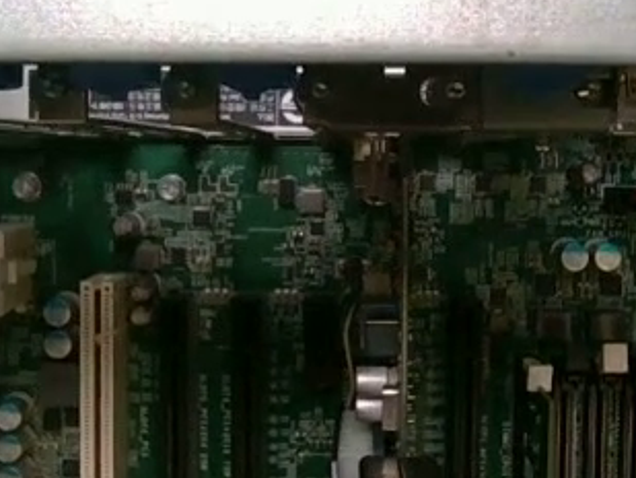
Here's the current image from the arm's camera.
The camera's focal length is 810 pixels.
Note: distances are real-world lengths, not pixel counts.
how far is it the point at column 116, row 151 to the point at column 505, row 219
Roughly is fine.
approx. 11 cm
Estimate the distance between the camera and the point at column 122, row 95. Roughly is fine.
approx. 12 cm
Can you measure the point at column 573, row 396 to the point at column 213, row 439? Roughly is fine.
approx. 10 cm
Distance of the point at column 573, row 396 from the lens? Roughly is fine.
approx. 23 cm
